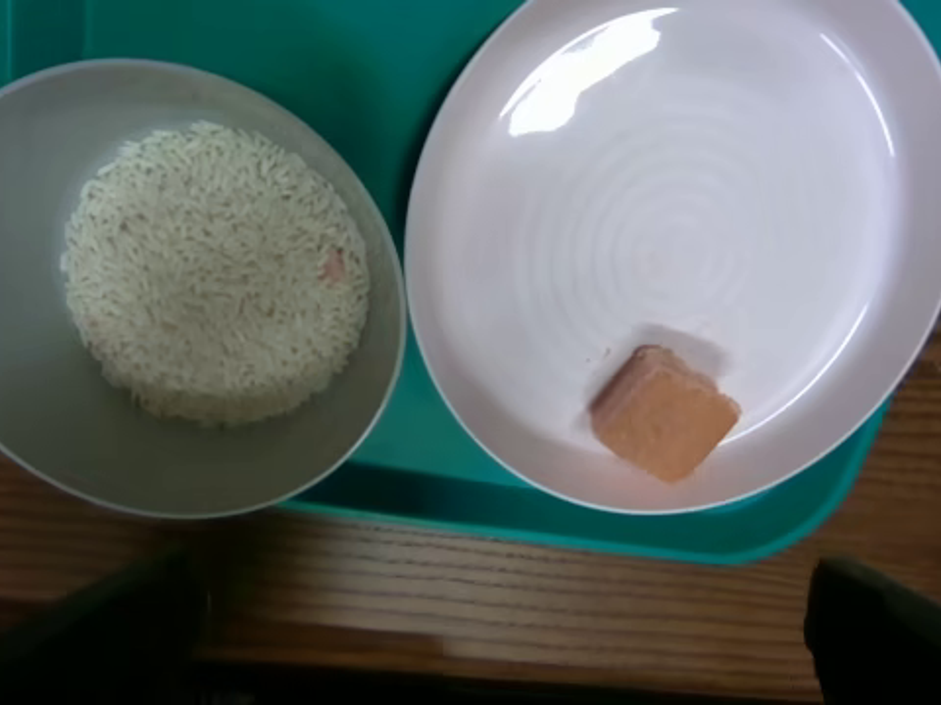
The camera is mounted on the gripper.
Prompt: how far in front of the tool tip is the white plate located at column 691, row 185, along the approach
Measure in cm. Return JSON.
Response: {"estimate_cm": 14.8}

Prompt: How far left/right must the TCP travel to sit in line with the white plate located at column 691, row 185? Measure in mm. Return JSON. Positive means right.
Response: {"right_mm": 62}

